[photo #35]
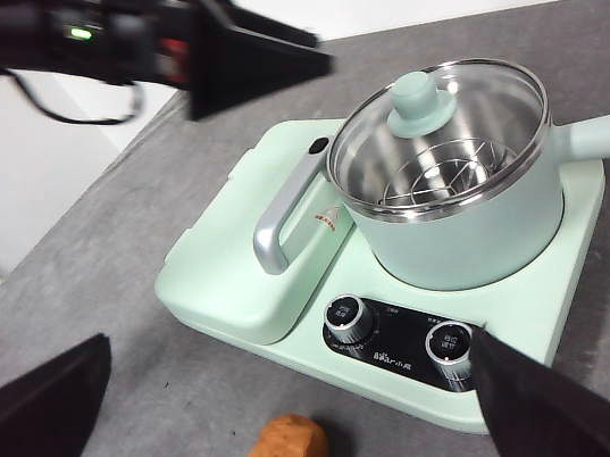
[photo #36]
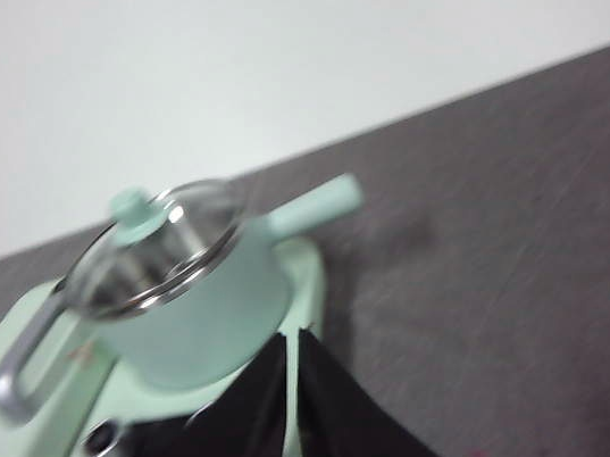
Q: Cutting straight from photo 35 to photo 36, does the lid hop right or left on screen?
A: left
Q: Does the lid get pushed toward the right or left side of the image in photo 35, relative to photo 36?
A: right
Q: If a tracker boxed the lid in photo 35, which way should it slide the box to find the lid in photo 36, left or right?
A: left
